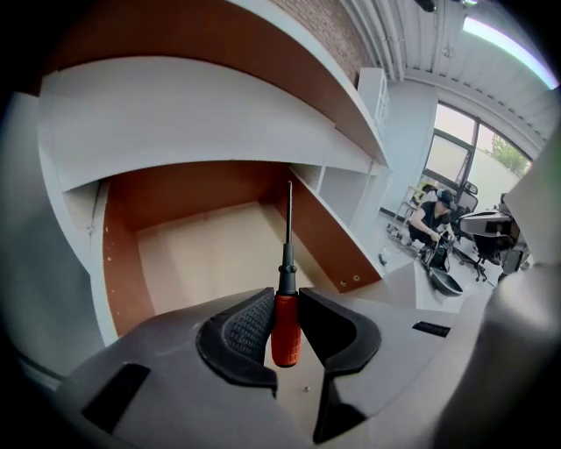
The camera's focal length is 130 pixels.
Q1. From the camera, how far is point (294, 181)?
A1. 253 millimetres

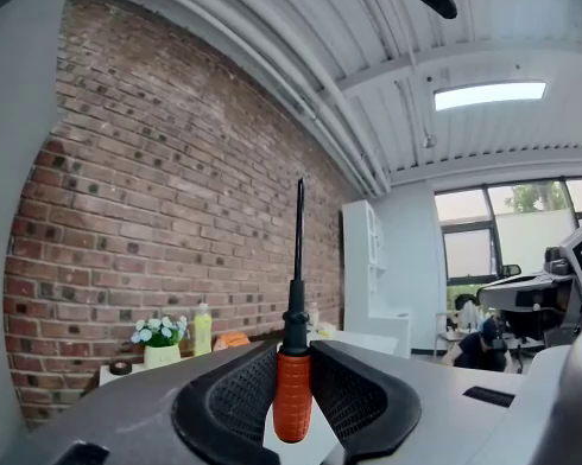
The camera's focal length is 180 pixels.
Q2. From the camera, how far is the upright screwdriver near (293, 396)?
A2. 84 millimetres

